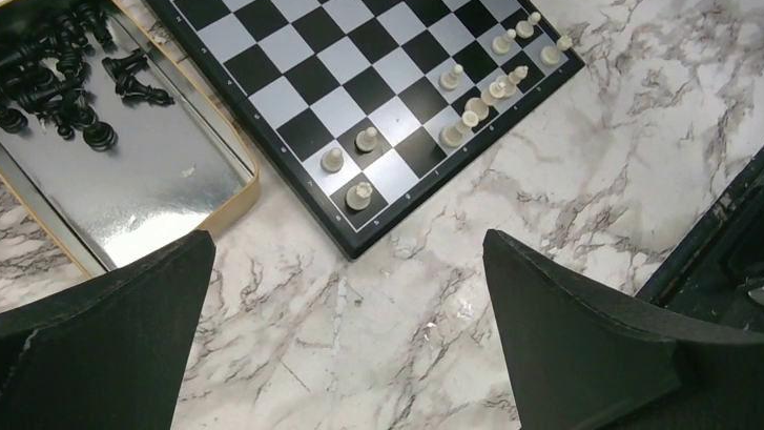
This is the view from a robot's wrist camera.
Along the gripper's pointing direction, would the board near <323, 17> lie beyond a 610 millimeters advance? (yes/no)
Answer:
No
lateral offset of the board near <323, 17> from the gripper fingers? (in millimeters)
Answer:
Left 28 millimeters
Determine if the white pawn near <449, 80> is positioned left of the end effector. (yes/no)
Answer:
No
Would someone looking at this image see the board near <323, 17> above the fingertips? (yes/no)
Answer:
Yes
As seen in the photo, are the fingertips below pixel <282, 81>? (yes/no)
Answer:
Yes
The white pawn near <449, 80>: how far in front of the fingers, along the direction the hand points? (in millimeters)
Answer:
219 millimeters
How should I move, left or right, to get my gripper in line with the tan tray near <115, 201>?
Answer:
Left
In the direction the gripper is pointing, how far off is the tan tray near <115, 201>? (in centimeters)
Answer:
10.9 centimeters
